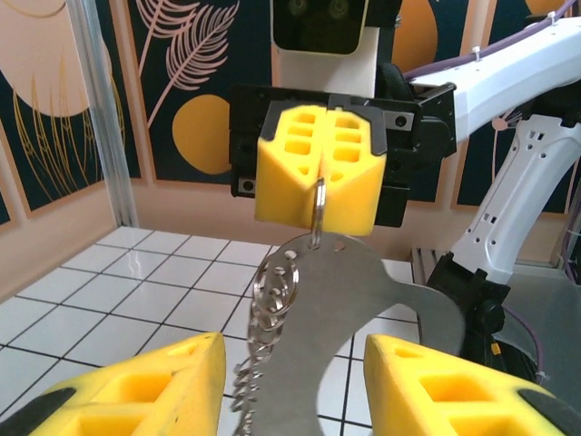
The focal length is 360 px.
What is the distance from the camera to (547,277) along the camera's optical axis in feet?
2.25

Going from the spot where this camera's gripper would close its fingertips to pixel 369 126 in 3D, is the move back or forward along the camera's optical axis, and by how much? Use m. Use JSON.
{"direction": "forward", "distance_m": 0.060}

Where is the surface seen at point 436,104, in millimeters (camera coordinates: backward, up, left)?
(-277, 89, -115)

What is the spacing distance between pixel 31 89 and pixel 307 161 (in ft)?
2.55

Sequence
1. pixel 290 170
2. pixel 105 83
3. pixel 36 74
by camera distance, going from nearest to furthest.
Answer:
pixel 290 170 < pixel 36 74 < pixel 105 83

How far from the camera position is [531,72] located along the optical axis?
1.066ft

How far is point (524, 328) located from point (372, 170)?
57.7 cm

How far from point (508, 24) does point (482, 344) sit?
1.714ft

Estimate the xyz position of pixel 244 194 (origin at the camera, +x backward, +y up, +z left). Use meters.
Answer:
(-0.216, 0.015, 0.026)

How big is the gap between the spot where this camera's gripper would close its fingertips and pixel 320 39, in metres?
0.14

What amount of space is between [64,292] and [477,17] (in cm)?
87.2

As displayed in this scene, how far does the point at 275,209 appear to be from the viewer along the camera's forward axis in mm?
135

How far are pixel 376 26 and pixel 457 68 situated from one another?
0.20 meters

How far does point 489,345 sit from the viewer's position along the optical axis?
1.521 feet

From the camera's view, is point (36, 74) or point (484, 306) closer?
point (484, 306)

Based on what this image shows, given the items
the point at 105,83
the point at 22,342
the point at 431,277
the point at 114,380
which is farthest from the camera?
the point at 105,83

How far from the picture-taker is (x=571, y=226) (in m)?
0.67

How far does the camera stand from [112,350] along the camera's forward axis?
1.712ft

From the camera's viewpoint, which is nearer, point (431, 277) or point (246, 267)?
point (431, 277)

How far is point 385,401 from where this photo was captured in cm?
7.5

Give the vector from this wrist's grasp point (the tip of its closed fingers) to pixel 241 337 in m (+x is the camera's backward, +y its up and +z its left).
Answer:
(-0.453, -0.145, 0.074)

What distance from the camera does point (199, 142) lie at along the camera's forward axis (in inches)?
32.76

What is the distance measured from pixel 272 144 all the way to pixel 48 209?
0.78 meters

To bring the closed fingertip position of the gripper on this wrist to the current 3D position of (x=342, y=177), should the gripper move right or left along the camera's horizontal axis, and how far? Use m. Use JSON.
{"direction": "right", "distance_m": 0.018}

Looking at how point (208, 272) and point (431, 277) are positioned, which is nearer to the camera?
point (431, 277)

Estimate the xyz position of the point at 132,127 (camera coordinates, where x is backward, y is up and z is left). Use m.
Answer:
(-0.856, 0.221, 0.376)

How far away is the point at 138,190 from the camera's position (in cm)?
92.5
